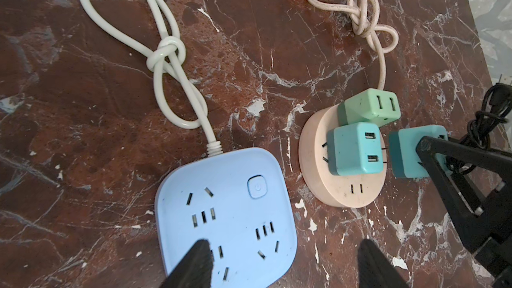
Prompt: How big is the sideways gap from the hand to the blue power strip near <227, 224>, and which way? No need to be exact.
Response: That's 4 cm left.

Prompt: How far to the left or right of where the gripper is pointing is the light green cube near <367, 110>? No need to be exact.
Response: I'd say 7 cm right.

Prompt: what's the side-to-side gap from the fingers to the teal plug cube near <407, 156>
No need to be exact.
Response: My estimate is 11 cm right.

Prompt: What lateral correction lines the TCP up with the round pink socket near <342, 183>? No need to be exact.
Response: 6 cm right to line up with the round pink socket near <342, 183>.

Prompt: Would the hand remain short of the round pink socket near <342, 183> following a 7 cm forward move along its axis? Return a boolean.
Response: true

Prompt: How far forward until the jaws are level with the light green cube near <367, 110>? No need to be exact.
Response: The light green cube near <367, 110>: 14 cm.

Prompt: How far must I push the gripper forward so the fingertips line up with the teal plug cube near <407, 156>? No need to be exact.
Response: 13 cm along the approach axis.

